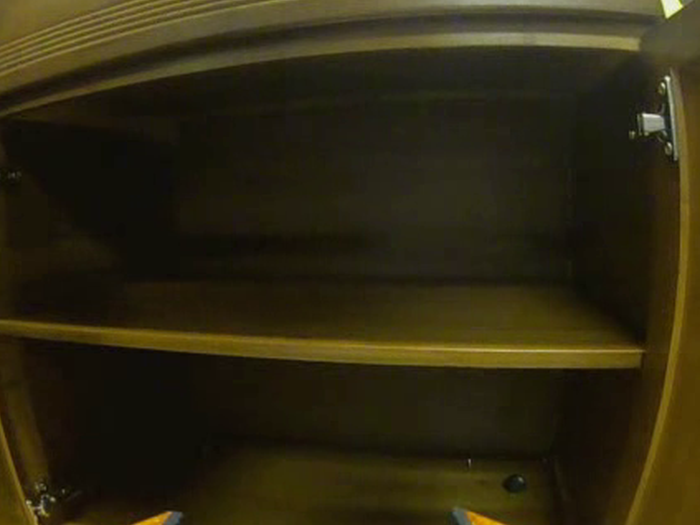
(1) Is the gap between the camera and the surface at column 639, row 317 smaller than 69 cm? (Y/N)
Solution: Y
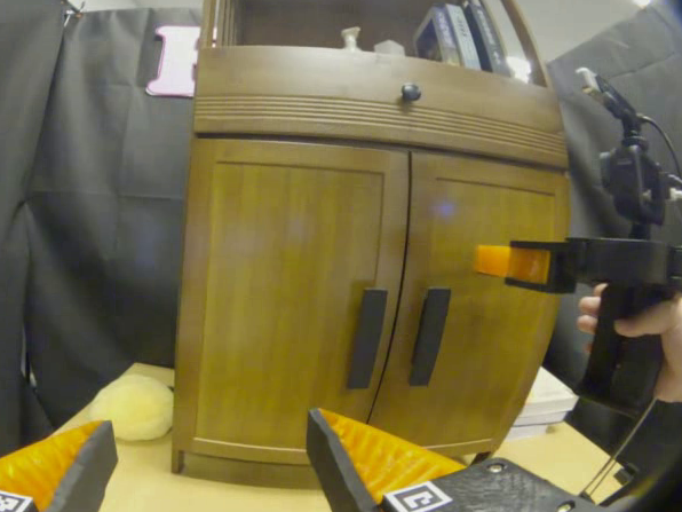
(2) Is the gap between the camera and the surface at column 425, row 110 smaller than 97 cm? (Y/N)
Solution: Y
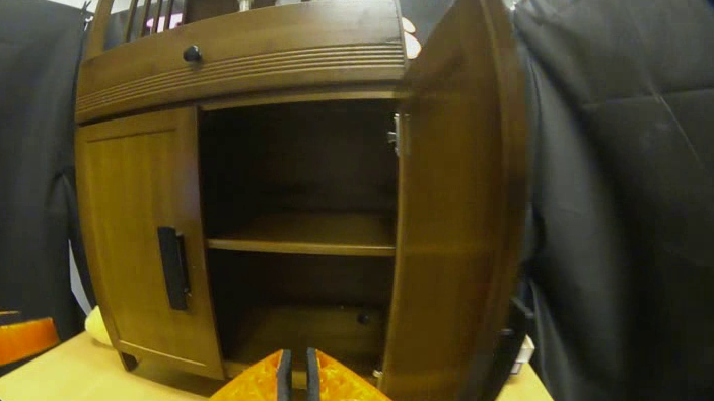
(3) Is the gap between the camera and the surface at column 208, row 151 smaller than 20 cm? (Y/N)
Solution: N
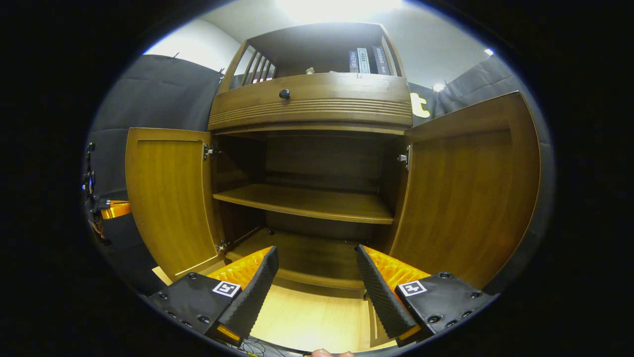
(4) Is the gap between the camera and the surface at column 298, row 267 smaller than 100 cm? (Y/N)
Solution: Y
